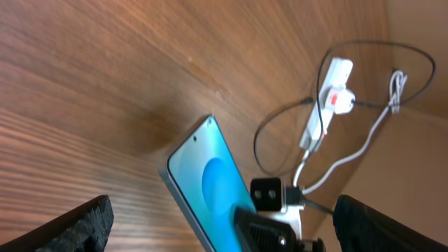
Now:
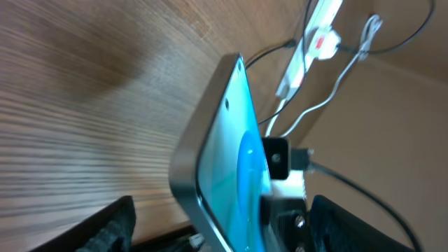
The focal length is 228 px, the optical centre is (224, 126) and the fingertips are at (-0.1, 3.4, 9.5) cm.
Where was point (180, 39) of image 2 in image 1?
[208, 103]
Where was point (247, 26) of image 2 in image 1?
[263, 90]
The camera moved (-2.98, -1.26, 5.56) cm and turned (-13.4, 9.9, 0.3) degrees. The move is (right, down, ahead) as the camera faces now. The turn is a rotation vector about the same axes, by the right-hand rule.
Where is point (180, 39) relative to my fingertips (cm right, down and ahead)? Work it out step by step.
Same point in image 1: (208, 103)
Lens distortion: small
Without the rotation = (208, 103) rotated by (13.4, -9.9, -0.3) degrees = (165, 45)
Parallax in x = 165 − 180 = -15 px
Pixels from centre = 165 − 224 = -59 px
Depth = (focal length × move right − pixels from centre × move ahead) ÷ parallax = (228 × (-2.98) − (-59) × 5.56) ÷ (-15) = (-679.44 − (-328.04)) ÷ (-15) = -351.4 ÷ (-15) = 23.4 cm
Right of the camera = (x − centre x) × depth ÷ focal length = (180 − 224) × 23.4 ÷ 228 = -4.5 cm
Down from the camera = (y − centre y) × depth ÷ focal length = (39 − 126) × 23.4 ÷ 228 = -8.9 cm
Offset = (right, down, depth) − fingertips = (-4.5, -8.9, 23.4) − (-0.1, 3.4, 9.5) = (-4.4, -12.3, 13.9) cm
Between the fingers? no
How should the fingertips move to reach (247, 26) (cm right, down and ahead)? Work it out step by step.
Same point in image 1: (263, 90)
Lens distortion: small
Without the rotation = (263, 90) rotated by (13.4, -9.9, -0.3) degrees = (224, 33)
Parallax in x = 224 − 247 = -23 px
Pixels from centre = 224 − 224 = 0 px
Depth = (focal length × move right − pixels from centre × move ahead) ÷ parallax = (228 × (-2.98) − 0 × 5.56) ÷ (-23) = (-679.44 − 0) ÷ (-23) = -679.44 ÷ (-23) = 29.5 cm
Right of the camera ≈ 3.0 cm
Down from the camera ≈ -13.1 cm
Offset = (right, down, depth) − fingertips = (3.0, -13.1, 29.5) − (-0.1, 3.4, 9.5) = (3.1, -16.5, 20.0) cm
Between the fingers? no
